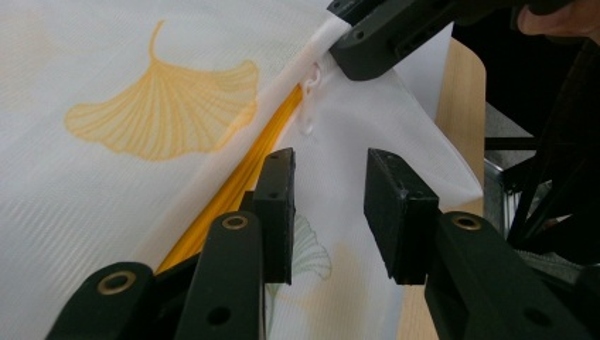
nearer to lens (the spot at (x=87, y=101) / the spot at (x=462, y=138)) - the spot at (x=87, y=101)
distance camera to the spot at (x=355, y=197) - 163 millimeters
the spot at (x=92, y=27) observed depth - 144 millimeters
